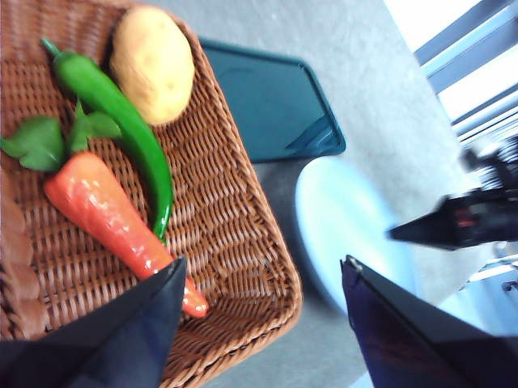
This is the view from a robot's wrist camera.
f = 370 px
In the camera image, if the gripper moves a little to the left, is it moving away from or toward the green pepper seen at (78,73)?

Toward

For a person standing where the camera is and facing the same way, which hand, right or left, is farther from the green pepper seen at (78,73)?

Right

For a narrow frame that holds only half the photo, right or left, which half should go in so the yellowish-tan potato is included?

Left

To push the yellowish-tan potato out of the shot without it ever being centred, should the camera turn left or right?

Right

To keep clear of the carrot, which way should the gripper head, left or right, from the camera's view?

Right

